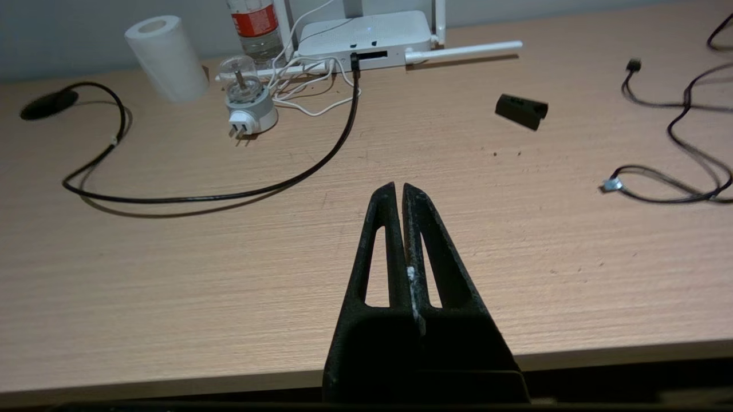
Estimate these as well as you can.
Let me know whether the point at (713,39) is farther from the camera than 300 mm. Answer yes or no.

yes

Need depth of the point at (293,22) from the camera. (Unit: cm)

Maybe 60.6 cm.

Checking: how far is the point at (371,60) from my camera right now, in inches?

The point at (371,60) sits about 21.6 in away.

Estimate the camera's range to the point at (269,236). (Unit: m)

The point at (269,236) sits about 0.360 m away.

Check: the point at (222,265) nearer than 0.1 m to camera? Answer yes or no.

no

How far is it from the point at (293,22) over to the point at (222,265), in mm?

I get 448 mm.

